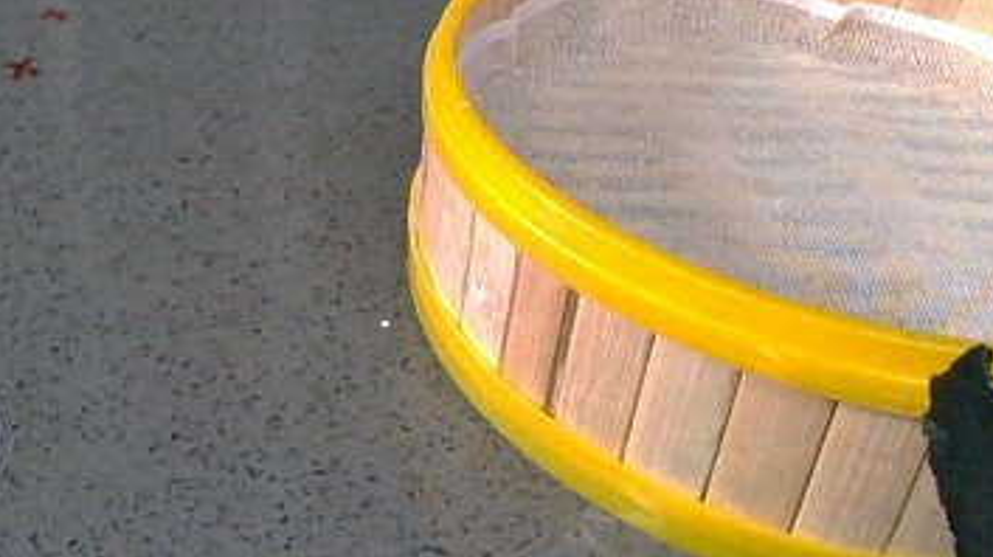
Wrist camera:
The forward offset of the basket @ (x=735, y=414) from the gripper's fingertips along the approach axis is 8.7 cm.
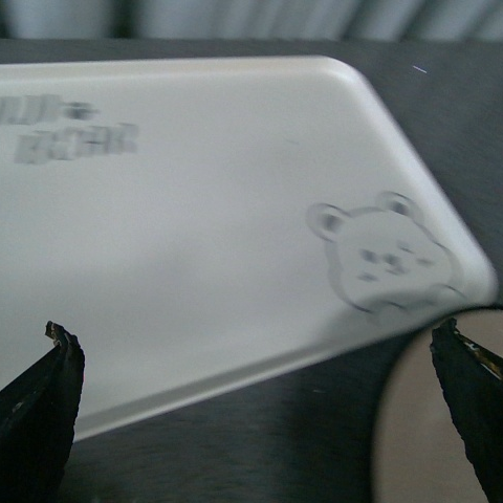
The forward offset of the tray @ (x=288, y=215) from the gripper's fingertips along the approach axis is 21.6 cm.
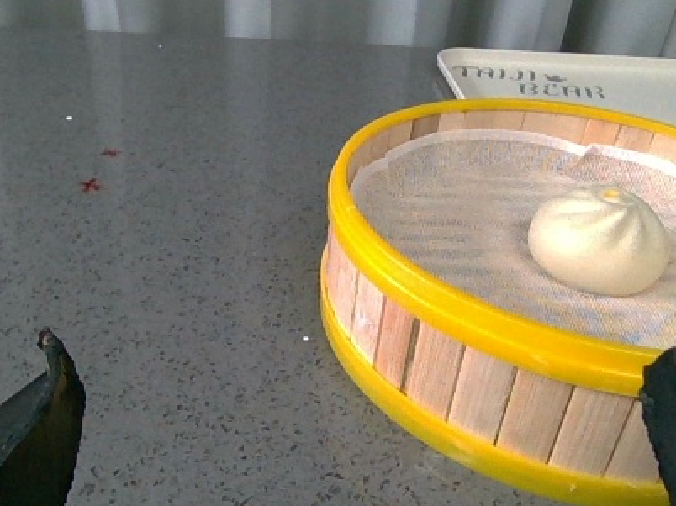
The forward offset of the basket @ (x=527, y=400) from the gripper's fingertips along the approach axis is 8.3 cm.
